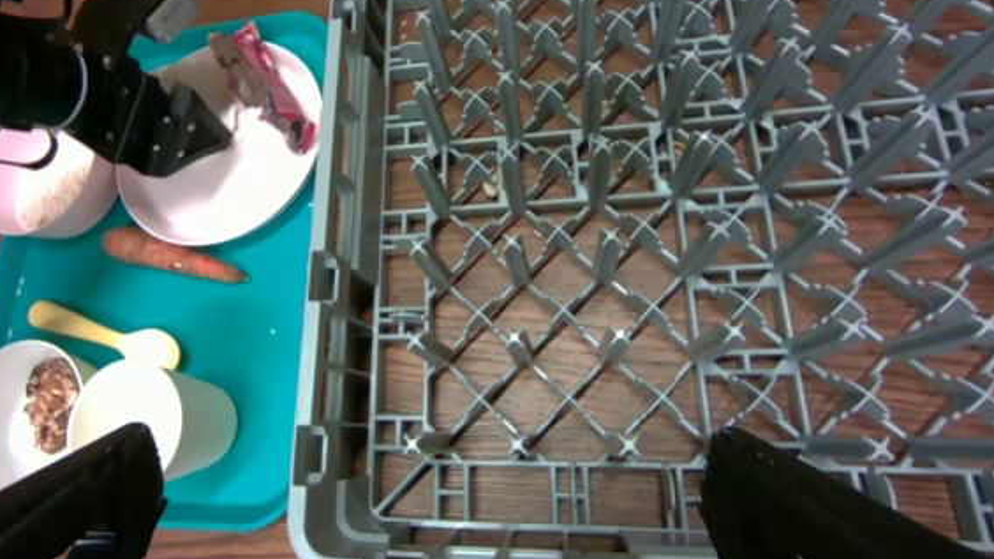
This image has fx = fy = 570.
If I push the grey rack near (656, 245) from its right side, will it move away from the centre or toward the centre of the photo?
Toward the centre.
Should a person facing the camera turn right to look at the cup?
Yes.
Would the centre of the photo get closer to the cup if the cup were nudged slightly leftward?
No.
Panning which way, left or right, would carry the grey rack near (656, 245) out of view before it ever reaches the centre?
Left.
